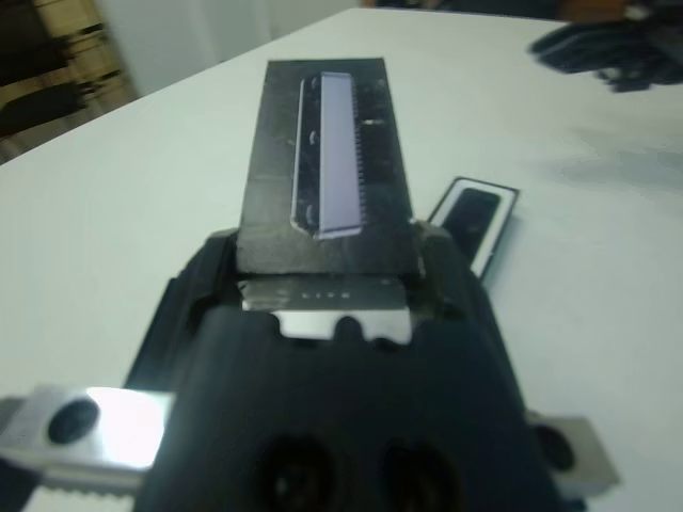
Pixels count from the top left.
Question: If you stretched a string from point x=502, y=153 straight to point x=555, y=256, how long would it be?
[A] 5.4 inches
[B] 9.0 inches
Answer: [A]

Question: Let me know the depth of point x=555, y=256.
[A] 15.2 inches
[B] 26.7 inches
[C] 8.6 inches
Answer: [C]

Question: Find the depth of point x=540, y=101.
[A] 14.7 inches
[B] 7.3 inches
[C] 3.6 inches
Answer: [A]

Question: Could you figure out which of point x=469, y=153 and point x=406, y=270 is farther away?
[A] point x=469, y=153
[B] point x=406, y=270
Answer: [A]

Question: Find the distance between point x=314, y=280 and point x=406, y=270.
[A] 1.0 inches
[B] 9.5 inches
[C] 4.5 inches
[D] 2.2 inches
Answer: [A]

Question: From where this photo was taken, how far away is point x=512, y=269?
[A] 33.3 inches
[B] 4.3 inches
[C] 8.5 inches
[D] 16.8 inches
Answer: [C]

Question: How far from the camera would you say point x=502, y=153 is?
[A] 12.2 inches
[B] 22.3 inches
[C] 3.6 inches
[D] 6.7 inches
Answer: [A]

